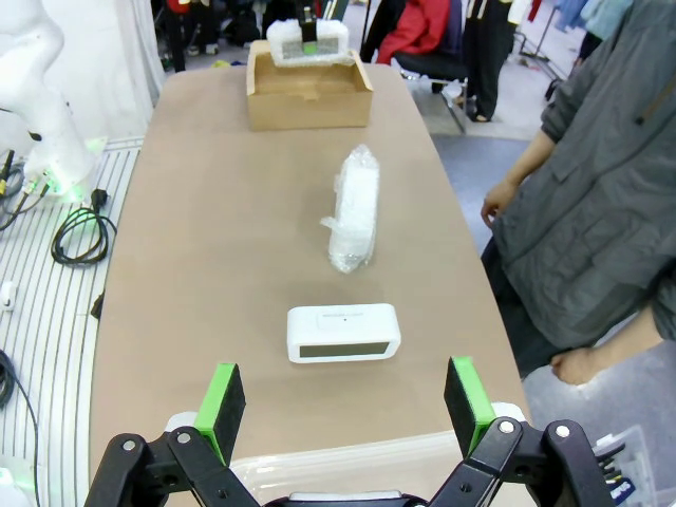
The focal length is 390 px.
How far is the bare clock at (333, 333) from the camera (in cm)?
45.6
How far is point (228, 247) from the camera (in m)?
0.575
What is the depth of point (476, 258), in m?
0.608
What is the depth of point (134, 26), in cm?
145.0
